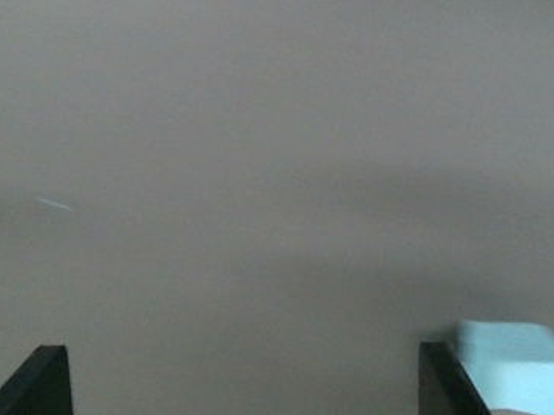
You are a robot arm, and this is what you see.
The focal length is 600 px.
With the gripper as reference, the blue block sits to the right.
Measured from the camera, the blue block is 41 cm away.
